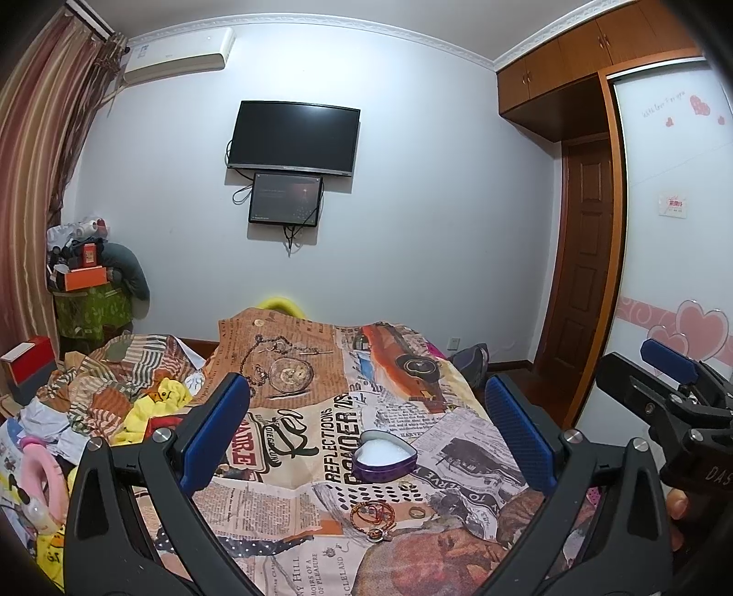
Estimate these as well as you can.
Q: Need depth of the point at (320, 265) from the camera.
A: approx. 1.626 metres
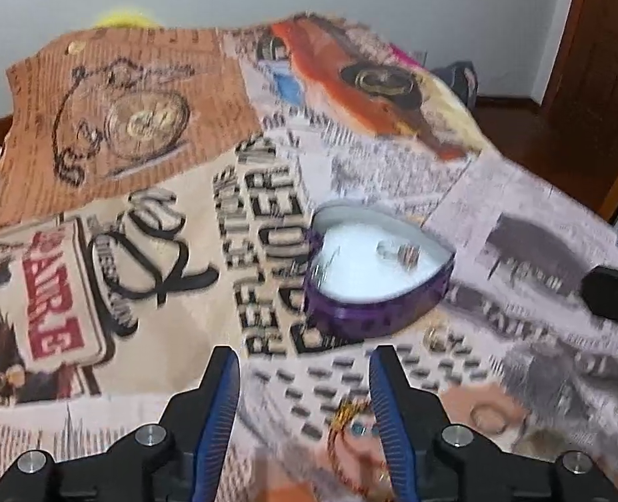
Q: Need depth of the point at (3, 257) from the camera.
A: approx. 0.287 metres
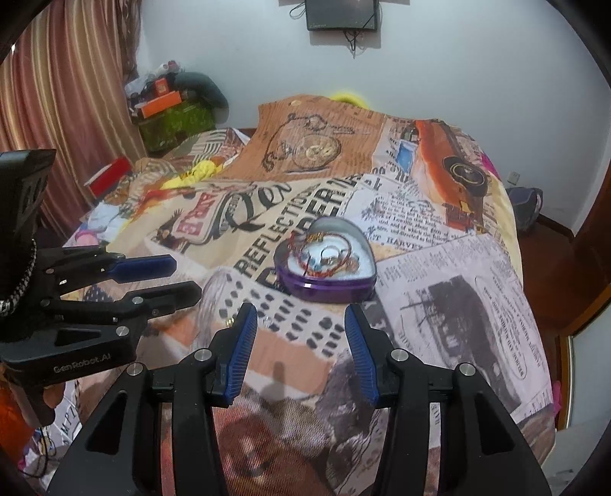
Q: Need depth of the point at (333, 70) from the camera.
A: approx. 1.079 metres
